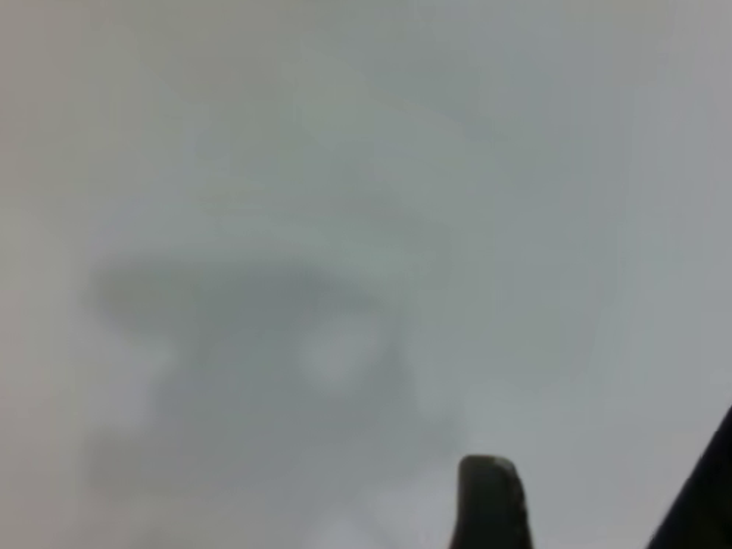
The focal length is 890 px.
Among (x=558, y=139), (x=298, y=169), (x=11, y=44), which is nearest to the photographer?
(x=11, y=44)

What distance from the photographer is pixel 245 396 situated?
0.38 metres

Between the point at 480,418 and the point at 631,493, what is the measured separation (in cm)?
8.8

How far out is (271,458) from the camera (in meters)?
0.38

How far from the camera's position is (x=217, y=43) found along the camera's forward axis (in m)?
0.37

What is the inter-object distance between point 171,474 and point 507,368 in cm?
15.7

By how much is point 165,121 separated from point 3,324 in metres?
0.10

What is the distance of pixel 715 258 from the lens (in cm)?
44.6

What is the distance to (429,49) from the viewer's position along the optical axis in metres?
0.40

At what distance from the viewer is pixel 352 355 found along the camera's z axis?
39.1cm

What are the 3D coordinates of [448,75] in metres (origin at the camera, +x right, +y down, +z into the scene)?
(0.037, -0.090, 0.404)

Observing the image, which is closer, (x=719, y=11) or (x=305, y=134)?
(x=305, y=134)

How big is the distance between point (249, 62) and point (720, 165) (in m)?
0.24

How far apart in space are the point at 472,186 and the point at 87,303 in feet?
0.57

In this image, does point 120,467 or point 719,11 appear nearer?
point 120,467

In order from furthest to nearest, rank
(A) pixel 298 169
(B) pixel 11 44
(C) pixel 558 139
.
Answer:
(C) pixel 558 139
(A) pixel 298 169
(B) pixel 11 44

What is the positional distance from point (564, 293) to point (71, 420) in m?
0.23

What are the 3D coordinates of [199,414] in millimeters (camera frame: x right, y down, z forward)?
(-69, 58, 371)

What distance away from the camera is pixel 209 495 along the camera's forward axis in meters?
0.37

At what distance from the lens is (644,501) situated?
0.44m

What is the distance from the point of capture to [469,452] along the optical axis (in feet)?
1.34

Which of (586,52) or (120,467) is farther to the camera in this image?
(586,52)

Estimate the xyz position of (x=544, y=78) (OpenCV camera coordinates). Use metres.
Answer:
(0.083, -0.091, 0.419)
